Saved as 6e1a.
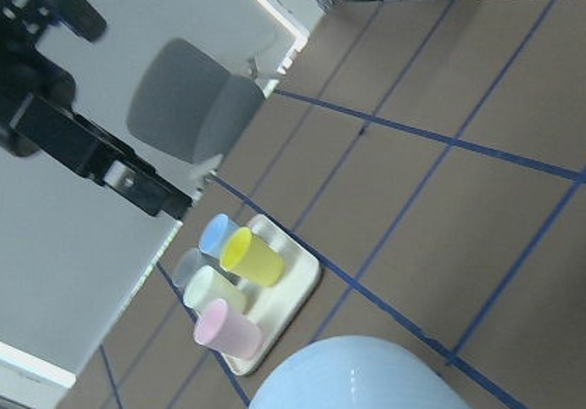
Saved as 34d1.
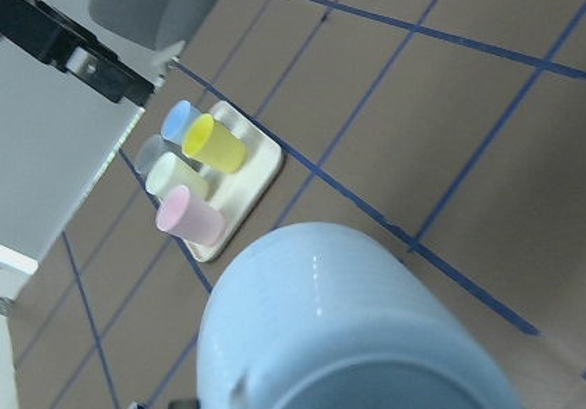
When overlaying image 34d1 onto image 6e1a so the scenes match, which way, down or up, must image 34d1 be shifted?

Down.

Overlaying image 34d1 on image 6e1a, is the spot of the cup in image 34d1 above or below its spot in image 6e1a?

Above.

